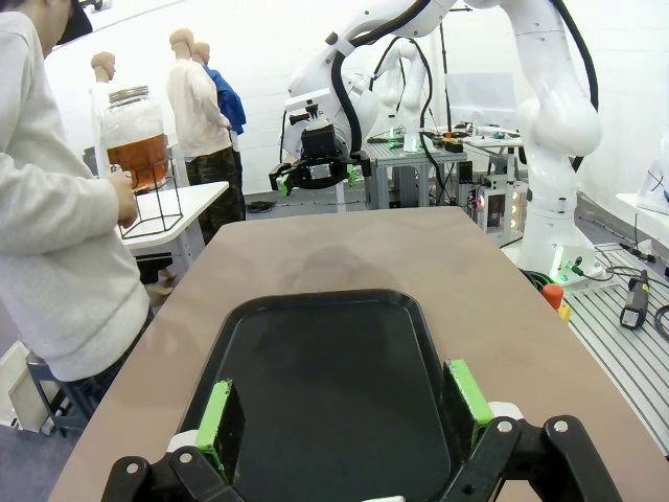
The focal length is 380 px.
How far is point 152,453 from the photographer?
1.024 feet

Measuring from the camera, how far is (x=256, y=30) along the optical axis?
3.443 meters

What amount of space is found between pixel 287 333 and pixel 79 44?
5.095 metres

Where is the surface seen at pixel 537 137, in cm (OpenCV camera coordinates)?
(41.0, -24.4, 66.7)

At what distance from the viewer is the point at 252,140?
13.012 ft

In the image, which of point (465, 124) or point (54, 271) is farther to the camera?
point (465, 124)

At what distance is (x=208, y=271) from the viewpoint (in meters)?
0.683

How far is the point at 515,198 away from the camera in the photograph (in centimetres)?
239.4

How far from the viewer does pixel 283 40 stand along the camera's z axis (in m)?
3.485

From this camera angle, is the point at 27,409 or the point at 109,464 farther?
the point at 27,409

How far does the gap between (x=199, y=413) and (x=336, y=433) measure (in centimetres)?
14.4

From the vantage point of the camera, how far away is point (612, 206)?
2.567 meters

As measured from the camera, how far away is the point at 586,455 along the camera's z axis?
75mm

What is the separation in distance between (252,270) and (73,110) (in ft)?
15.523

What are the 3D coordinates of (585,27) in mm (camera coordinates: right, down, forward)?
(2124, -1949, 2267)

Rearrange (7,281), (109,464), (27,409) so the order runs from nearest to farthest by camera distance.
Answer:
(109,464) < (7,281) < (27,409)

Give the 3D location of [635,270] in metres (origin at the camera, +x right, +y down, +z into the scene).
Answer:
(0.733, 0.030, 0.721)

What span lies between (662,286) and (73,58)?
5.566m

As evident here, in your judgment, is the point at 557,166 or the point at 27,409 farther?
the point at 27,409

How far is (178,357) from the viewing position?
45.6cm

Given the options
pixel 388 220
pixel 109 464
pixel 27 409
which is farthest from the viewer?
pixel 27 409

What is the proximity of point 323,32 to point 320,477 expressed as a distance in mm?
4016

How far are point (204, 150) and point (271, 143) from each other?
200.9 centimetres
